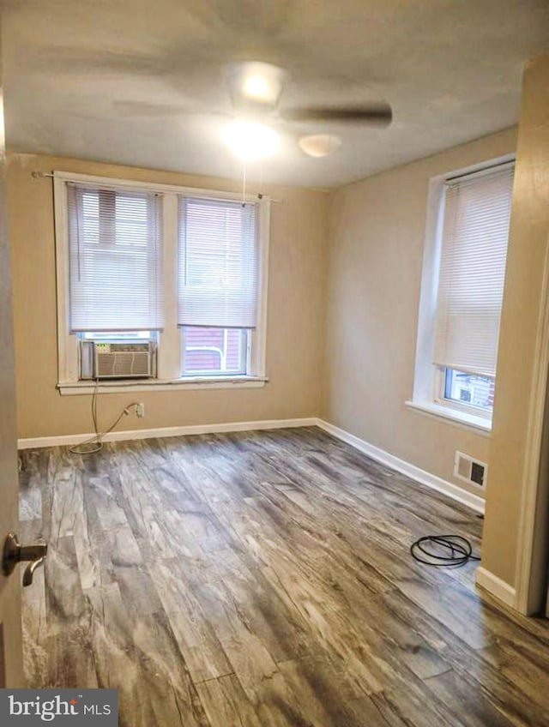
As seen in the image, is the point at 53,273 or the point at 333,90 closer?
the point at 333,90

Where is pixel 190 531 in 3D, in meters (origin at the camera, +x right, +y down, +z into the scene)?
(-0.49, 0.98, 2.84)

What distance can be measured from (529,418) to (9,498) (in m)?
2.01

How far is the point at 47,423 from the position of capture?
14.0 feet

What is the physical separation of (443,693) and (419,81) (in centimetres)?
265

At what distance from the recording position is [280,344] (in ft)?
16.6

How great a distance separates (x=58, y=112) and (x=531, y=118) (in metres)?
2.63

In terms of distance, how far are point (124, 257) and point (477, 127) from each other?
9.69 feet

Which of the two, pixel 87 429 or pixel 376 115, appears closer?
pixel 376 115

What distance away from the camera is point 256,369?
5000mm

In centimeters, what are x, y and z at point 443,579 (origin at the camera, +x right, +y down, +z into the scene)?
(84, 108, 243)

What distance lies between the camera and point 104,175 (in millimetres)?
4191

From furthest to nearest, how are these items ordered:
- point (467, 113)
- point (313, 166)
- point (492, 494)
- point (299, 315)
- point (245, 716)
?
1. point (299, 315)
2. point (313, 166)
3. point (467, 113)
4. point (492, 494)
5. point (245, 716)

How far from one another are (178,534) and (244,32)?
2.52 m

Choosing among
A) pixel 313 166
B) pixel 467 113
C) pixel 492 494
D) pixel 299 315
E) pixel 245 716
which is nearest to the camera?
pixel 245 716

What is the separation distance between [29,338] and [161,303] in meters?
1.15

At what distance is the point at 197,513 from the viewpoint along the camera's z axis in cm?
309

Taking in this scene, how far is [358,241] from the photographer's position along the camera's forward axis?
4539 mm

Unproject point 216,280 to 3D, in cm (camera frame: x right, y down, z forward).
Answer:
(-56, -80, 471)

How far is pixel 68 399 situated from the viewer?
431cm

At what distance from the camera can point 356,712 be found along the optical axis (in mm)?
1620

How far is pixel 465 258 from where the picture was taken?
3.43m
